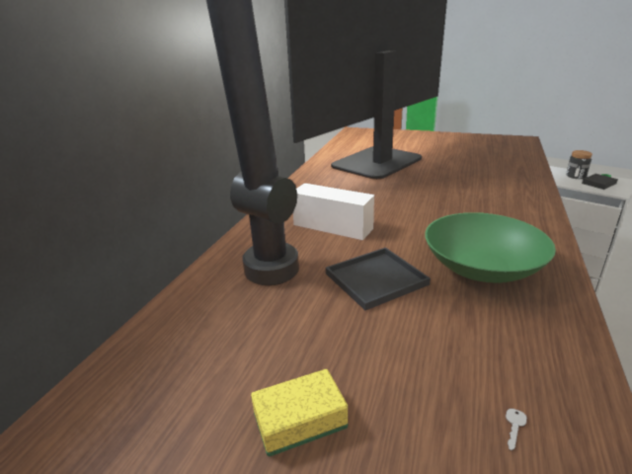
does the camera sit more than 0.5 meters from the block located at (335,210)
yes
The tray located at (376,277) or the key located at (515,424): which one is nearer the camera? Reply in plain English.
Looks like the key.
How far from the block located at (335,210) is the tray located at (376,277)? Reply in plain English.
Straight line: 0.173 meters.
Which is the closer of the two, the bowl located at (489,246) or the spot at pixel (70,378)? Reply in plain English.
It looks like the spot at pixel (70,378) is nearer.
The spot at pixel (9,273) nearer to the lens than the spot at pixel (569,209)?
yes
